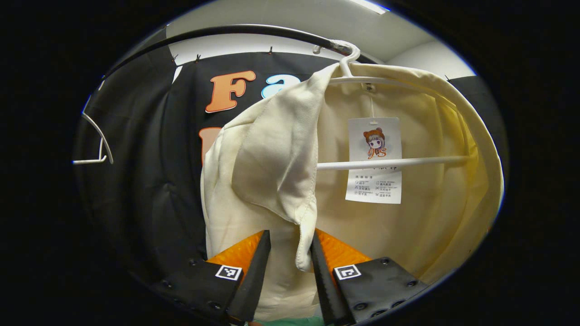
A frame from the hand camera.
Checking: how far is the spot at pixel (x=399, y=94) from my camera right now?
1. 15.5 centimetres
2. 10.4 centimetres
3. 4.7 centimetres
4. 7.0 centimetres
2.
Which of the spot at pixel (x=394, y=207) and the spot at pixel (x=220, y=150) is at the front, depth-wise?
1. the spot at pixel (x=220, y=150)
2. the spot at pixel (x=394, y=207)
2.
Determine whether the spot at pixel (x=387, y=83) is located at a distance greater than 5.1 centimetres from the camera.
1. No
2. Yes
2.
What distance separates the cream shirt seen at (x=267, y=153) from the camera?
1. 12.3 centimetres
2. 6.9 centimetres
3. 3.9 centimetres
4. 21.8 centimetres
1.
Does the spot at pixel (x=278, y=197) appear deeper in the image than the spot at pixel (x=224, y=253)?
1. No
2. Yes
2.
The spot at pixel (x=258, y=191): less than 27 centimetres from camera?
1. Yes
2. No
1.
